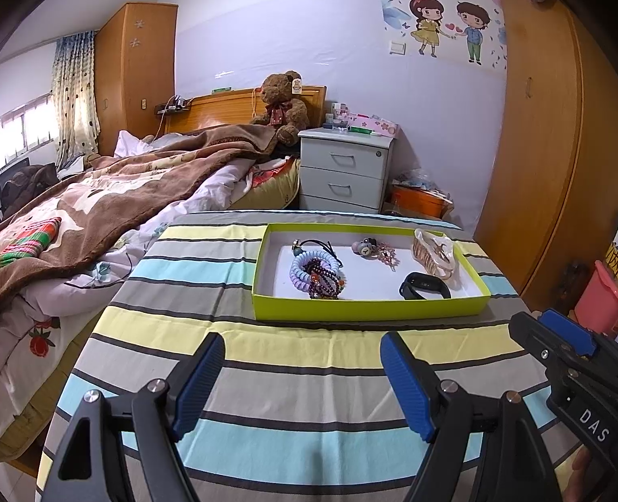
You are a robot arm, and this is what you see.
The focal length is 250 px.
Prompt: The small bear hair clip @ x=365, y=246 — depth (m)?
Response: About 0.333m

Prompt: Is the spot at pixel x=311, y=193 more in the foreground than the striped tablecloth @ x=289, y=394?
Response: No

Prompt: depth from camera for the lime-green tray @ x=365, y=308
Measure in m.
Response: About 0.231m

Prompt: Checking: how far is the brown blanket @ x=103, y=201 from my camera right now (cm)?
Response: About 58.8cm

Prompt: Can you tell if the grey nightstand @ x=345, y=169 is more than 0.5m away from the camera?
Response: Yes

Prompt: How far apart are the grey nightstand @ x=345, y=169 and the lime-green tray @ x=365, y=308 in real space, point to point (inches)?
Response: About 35.9in

